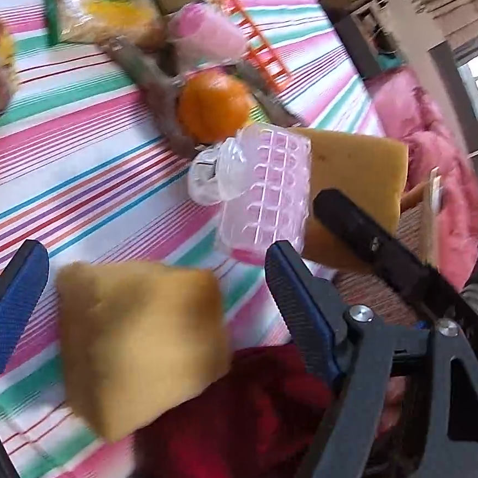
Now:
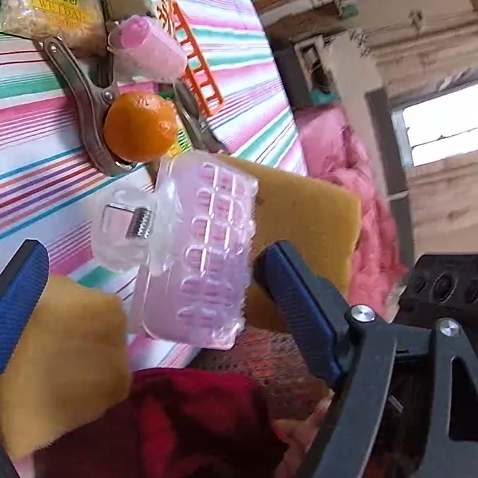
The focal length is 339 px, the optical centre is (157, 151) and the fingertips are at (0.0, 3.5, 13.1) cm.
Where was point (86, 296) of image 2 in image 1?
[176, 278]
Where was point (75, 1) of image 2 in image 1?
[128, 1]
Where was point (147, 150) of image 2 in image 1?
[222, 129]
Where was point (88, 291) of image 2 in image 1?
[180, 272]
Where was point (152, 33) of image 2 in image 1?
[207, 18]
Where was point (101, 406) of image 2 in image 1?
[201, 384]
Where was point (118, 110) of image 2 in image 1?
[188, 95]
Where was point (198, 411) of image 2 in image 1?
[297, 390]
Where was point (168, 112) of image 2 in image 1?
[237, 90]
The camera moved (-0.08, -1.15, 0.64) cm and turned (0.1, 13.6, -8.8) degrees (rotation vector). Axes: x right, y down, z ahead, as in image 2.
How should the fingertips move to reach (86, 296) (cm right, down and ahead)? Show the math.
Match in image 1: (176, 278)
Lens distortion: too large to triangulate
Depth ≈ 14.3 cm
Right of the camera ≈ -3.2 cm
Down from the camera ≈ 6.7 cm
From the fingertips = (right, down, depth) - fingertips = (-3.2, 6.7, 14.3) - (0.0, 3.5, 13.1) = (-3.2, 3.2, 1.2) cm
Would closing now pinch that exact spot? no
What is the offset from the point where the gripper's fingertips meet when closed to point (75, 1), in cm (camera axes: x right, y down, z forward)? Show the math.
Match in image 1: (128, 1)
Lens distortion: too large to triangulate
Depth ≈ 24.1 cm
Right of the camera ≈ -6.4 cm
Down from the camera ≈ -11.7 cm
From the fingertips = (right, down, depth) - fingertips = (-6.4, -11.7, 24.1) - (0.0, 3.5, 13.1) = (-6.4, -15.2, 11.0) cm
Would closing now pinch that exact spot? no
